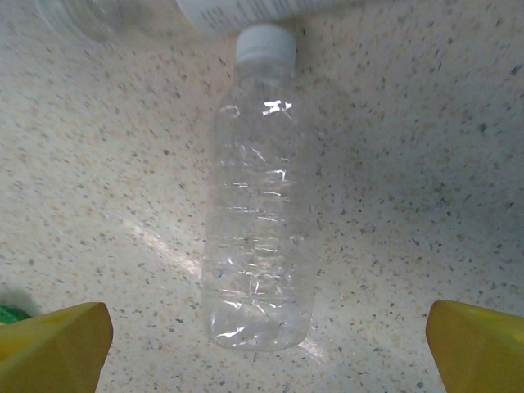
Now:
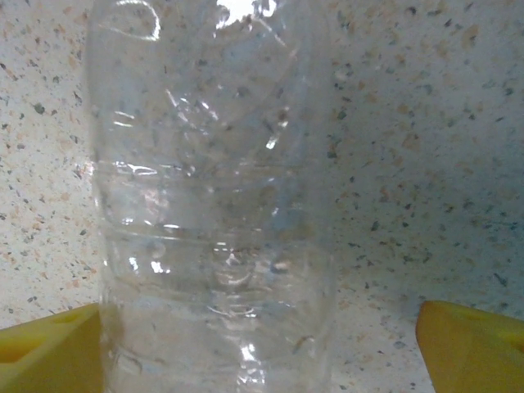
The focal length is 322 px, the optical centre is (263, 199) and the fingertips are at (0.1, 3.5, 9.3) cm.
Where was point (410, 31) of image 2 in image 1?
[353, 114]
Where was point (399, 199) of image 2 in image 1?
[355, 196]
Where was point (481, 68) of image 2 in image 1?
[388, 130]
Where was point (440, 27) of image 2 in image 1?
[366, 112]
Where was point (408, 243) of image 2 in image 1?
[362, 221]
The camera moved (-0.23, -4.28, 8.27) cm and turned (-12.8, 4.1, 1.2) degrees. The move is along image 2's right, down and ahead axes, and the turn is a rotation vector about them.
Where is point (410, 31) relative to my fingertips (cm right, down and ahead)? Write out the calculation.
In image 1: (353, 114)
Lens distortion: small
With the camera's turn undone = (353, 114) rotated by (12.8, -4.1, -1.2) degrees = (333, 31)
Shift in x = 333 − 410 = -77 px
Pixels from centre = 333 − 263 = 70 px
Depth = (focal length × move right − pixels from centre × move ahead) / shift = (322 × (-0.23) − 70 × 8.27) / (-77) = (-74.06 − 578.9) / (-77) = -652.96 / (-77) = 8.5 cm
Right of the camera = (x − centre x) × depth / focal length = (410 − 263) × 8.5 / 322 = 3.9 cm
Down from the camera = (y − centre y) × depth / focal length = (31 − 199) × 8.5 / 322 = -4.4 cm
Offset = (right, down, depth) − fingertips = (3.9, -4.4, 8.5) − (0.1, 3.5, 9.3) = (3.8, -7.9, -0.8) cm
If I closed now, would that point be between the fingertips? no
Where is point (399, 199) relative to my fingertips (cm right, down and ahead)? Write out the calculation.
In image 1: (355, 196)
Lens distortion: small
With the camera's turn undone = (355, 196) rotated by (12.8, -4.1, -1.2) degrees = (332, 122)
Shift in y = 122 − 199 = -77 px
Pixels from centre = 122 − 199 = -77 px
Depth = (focal length × move down − pixels from centre × move ahead) / shift = (322 × (-4.28) − (-77) × 8.27) / (-77) = (-1378.16 − (-636.79)) / (-77) = -741.37 / (-77) = 9.6 cm
Right of the camera = (x − centre x) × depth / focal length = (399 − 263) × 9.6 / 322 = 4.1 cm
Down from the camera = (y − centre y) × depth / focal length = (199 − 199) × 9.6 / 322 = 0.0 cm
Offset = (right, down, depth) − fingertips = (4.1, 0.0, 9.6) − (0.1, 3.5, 9.3) = (4.0, -3.5, 0.3) cm
If I closed now, would that point be between the fingertips? no
